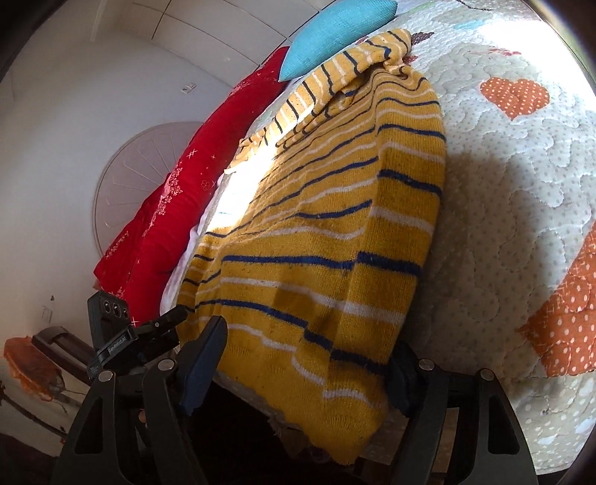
<question>Which lies at a shorter distance from the camera: point x=175, y=120 or point x=453, y=359? Tell me briefly.</question>
<answer>Point x=453, y=359.</answer>
<question>Tell me the distance from the camera to point x=130, y=245. Answer in a sentence.</question>
<answer>It's roughly 82.4 centimeters from the lens.</answer>
<question>How far is point x=383, y=353 to point x=323, y=249? Answer in a sentence.</question>
<answer>My estimate is 6.8 centimeters.</answer>
